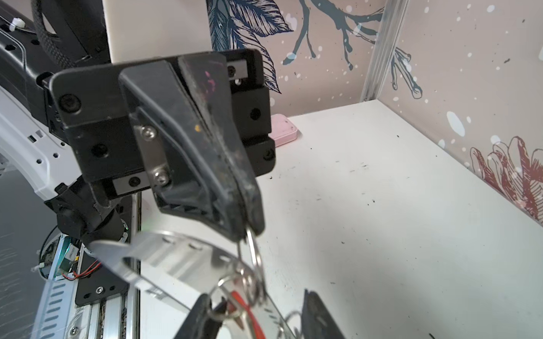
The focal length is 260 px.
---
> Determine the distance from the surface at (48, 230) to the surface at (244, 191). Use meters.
0.566m
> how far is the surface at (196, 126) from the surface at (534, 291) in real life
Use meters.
0.577m
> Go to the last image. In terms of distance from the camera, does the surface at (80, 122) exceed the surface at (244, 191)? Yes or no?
Yes
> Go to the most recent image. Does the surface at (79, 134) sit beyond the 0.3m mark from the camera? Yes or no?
No
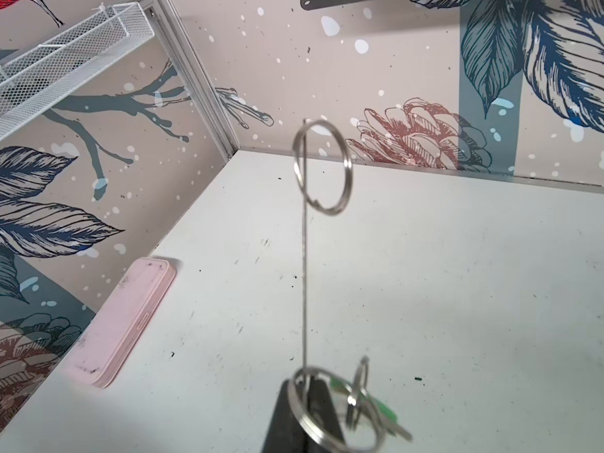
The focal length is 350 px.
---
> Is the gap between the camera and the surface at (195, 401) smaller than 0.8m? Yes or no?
Yes
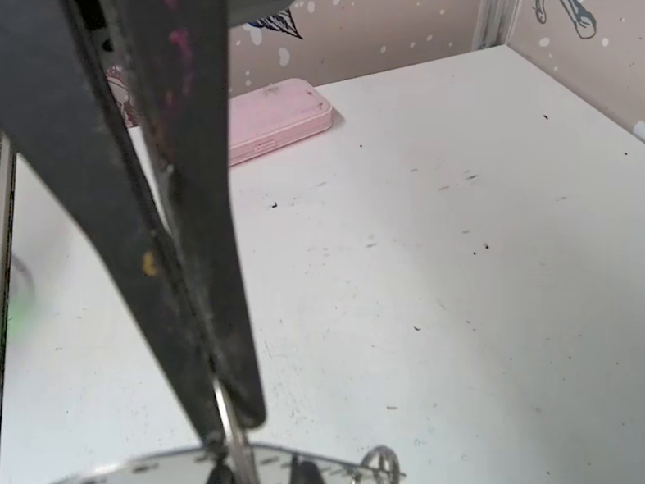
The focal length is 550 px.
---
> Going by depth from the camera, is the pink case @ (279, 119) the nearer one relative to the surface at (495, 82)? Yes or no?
Yes
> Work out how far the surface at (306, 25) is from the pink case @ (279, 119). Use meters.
0.196m
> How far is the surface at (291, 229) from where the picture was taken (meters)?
0.567m
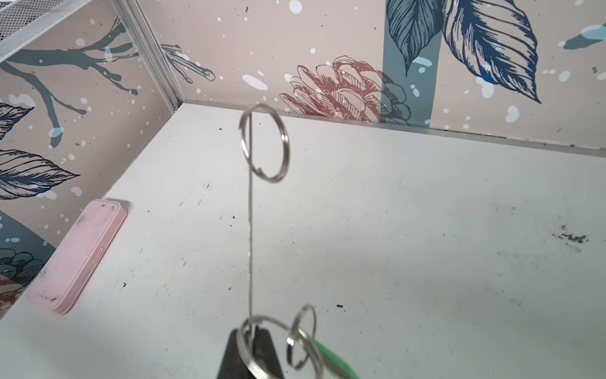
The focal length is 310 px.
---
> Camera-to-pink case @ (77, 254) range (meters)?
0.502m
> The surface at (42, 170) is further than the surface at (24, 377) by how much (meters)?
0.133m
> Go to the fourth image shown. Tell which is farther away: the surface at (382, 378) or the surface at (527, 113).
The surface at (527, 113)
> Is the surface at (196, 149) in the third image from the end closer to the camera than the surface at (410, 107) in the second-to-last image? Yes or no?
No
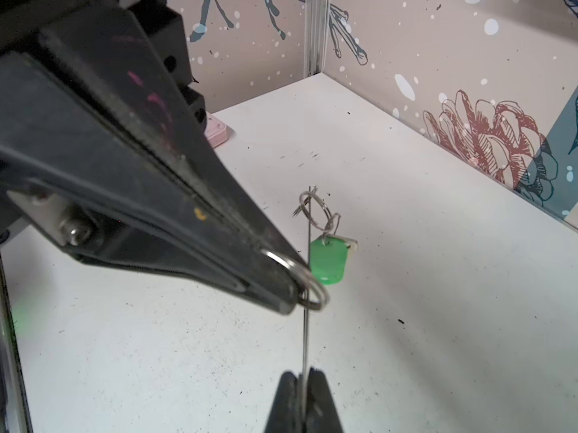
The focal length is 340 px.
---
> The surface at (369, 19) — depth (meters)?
0.703m
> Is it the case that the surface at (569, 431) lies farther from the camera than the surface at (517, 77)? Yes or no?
No
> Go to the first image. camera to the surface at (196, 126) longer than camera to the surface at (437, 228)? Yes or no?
No
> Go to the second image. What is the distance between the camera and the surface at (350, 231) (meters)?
0.585m
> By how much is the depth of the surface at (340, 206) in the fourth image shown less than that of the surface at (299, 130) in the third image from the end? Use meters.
0.129m
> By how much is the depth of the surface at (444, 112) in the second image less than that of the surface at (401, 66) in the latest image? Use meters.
0.121m
